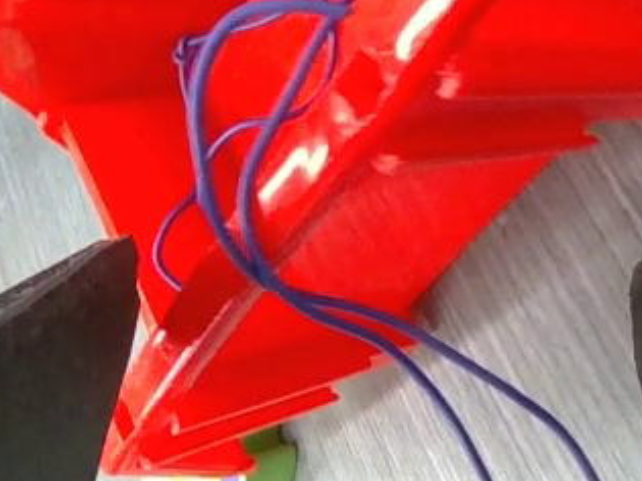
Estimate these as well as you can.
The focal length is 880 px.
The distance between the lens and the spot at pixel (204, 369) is 0.166m.
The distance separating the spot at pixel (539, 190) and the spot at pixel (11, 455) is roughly 0.118m.
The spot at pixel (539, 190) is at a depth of 0.184m.
